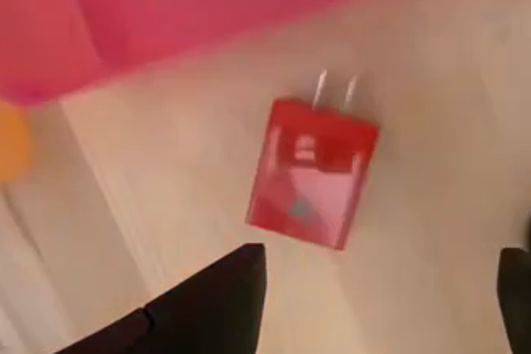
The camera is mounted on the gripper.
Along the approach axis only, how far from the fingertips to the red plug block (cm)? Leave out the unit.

11.4

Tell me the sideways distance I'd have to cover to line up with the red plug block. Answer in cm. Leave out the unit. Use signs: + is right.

-1.5

